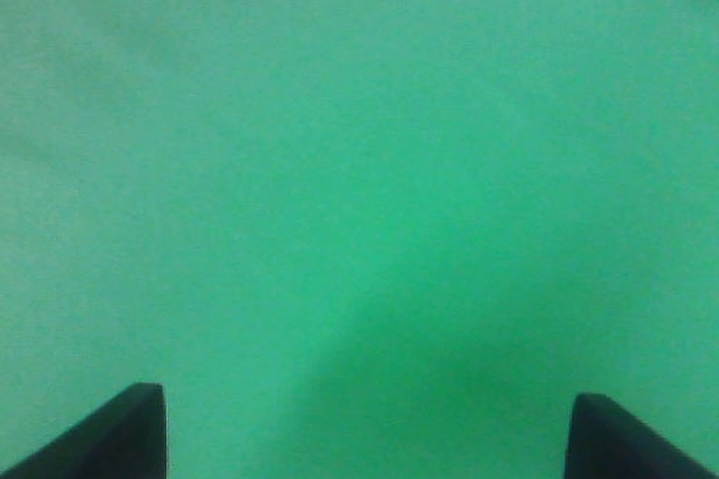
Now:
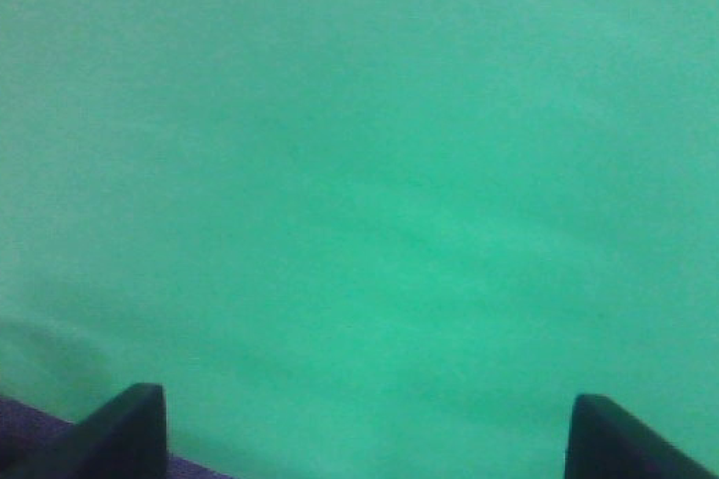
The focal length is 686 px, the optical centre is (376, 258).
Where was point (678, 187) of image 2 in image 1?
out of view
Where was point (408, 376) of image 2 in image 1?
out of view
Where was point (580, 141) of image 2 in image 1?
out of view
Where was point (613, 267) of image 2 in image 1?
out of view
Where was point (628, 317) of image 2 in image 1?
out of view
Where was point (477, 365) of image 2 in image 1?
out of view
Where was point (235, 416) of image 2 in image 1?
out of view
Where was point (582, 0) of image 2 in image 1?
out of view
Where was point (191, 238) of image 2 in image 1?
out of view
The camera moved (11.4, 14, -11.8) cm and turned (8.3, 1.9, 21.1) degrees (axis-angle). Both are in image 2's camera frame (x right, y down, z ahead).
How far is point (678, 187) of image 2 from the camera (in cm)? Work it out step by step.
Same point in image 1: out of view, so can't triangulate
Depth by eye ≈ 38.7 cm
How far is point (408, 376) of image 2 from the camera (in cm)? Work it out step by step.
Same point in image 1: out of view, so can't triangulate
Depth by eye ≈ 34.9 cm
